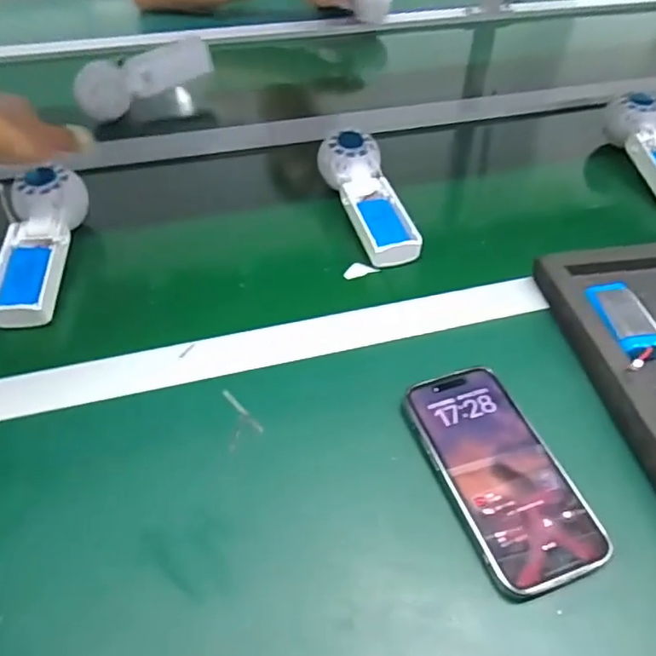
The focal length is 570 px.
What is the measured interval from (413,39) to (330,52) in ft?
0.483

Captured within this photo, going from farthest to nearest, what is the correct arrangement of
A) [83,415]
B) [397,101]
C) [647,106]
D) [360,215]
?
1. [397,101]
2. [647,106]
3. [360,215]
4. [83,415]

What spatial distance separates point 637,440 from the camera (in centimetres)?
37.9

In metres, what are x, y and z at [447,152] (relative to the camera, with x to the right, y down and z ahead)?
(0.244, -0.359, 1.154)

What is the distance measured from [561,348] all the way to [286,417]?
0.225 metres

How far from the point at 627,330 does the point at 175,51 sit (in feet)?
2.028

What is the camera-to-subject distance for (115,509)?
35.0 centimetres

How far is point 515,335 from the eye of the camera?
459 millimetres

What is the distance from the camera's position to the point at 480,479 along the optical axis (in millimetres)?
359

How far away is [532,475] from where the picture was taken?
1.182ft

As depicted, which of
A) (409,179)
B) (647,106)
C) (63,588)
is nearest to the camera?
(63,588)

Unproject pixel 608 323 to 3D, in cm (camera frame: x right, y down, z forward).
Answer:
(21.1, -0.4, 42.6)

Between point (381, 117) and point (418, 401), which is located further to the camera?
point (381, 117)

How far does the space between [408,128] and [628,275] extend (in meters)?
0.727

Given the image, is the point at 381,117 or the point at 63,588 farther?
the point at 381,117

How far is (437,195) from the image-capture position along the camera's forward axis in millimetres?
1192

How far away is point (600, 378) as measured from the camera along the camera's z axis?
412 millimetres

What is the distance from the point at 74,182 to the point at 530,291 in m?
0.426

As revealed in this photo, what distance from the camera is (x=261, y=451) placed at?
38.7 cm

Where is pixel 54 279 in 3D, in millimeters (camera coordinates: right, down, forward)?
(-230, -40, 476)

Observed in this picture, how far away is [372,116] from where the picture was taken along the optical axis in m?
1.075

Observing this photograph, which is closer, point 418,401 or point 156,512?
point 156,512

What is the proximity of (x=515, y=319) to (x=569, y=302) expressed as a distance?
43mm
